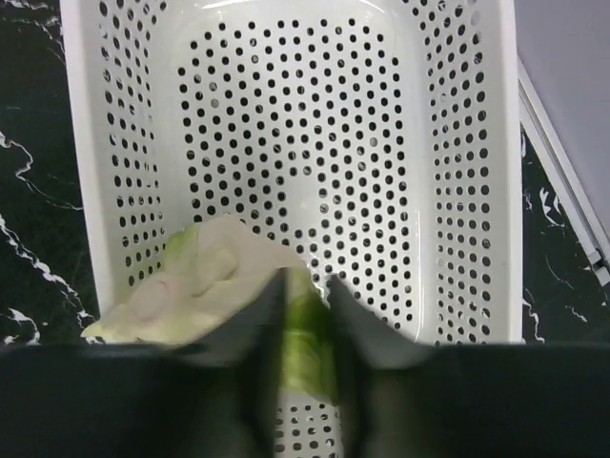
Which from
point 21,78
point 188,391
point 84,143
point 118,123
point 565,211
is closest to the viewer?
point 188,391

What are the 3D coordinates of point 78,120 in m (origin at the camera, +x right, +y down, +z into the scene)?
(-0.116, -0.057, 0.187)

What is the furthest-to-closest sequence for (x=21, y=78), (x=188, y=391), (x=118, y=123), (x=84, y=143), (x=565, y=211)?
(x=565, y=211)
(x=21, y=78)
(x=118, y=123)
(x=84, y=143)
(x=188, y=391)

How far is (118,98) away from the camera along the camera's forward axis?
0.21 m

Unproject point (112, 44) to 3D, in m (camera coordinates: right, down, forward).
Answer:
(-0.109, -0.105, 0.205)

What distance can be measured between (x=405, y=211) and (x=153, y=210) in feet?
0.61

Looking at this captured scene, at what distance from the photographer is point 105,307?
19.6cm

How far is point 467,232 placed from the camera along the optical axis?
0.27 m

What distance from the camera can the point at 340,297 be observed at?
0.12m

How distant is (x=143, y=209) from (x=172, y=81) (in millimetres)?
98

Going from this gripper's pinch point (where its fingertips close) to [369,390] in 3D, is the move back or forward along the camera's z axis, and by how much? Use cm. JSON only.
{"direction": "back", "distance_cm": 10.3}

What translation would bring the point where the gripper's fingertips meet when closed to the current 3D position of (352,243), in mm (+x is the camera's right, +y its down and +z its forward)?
(36, -11, 145)

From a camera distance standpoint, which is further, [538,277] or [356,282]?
[538,277]

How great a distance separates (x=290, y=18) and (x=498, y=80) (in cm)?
15.3

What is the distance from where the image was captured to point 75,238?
0.28 metres

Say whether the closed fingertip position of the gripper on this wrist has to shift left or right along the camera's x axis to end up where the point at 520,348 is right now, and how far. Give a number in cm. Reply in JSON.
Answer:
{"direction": "right", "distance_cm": 2.1}

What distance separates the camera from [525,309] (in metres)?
0.33

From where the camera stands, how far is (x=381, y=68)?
287 millimetres

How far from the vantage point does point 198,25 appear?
0.870ft

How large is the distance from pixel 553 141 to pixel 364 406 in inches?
13.86

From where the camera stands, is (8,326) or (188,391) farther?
(8,326)

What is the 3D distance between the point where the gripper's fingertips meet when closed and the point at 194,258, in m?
0.09

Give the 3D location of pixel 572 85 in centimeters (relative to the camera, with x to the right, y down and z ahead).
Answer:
(21.1, -11.8, 29.5)

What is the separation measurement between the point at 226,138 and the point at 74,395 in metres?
0.26

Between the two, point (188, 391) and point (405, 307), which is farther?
point (405, 307)

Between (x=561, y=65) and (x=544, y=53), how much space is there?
0.02 meters

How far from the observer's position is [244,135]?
280mm
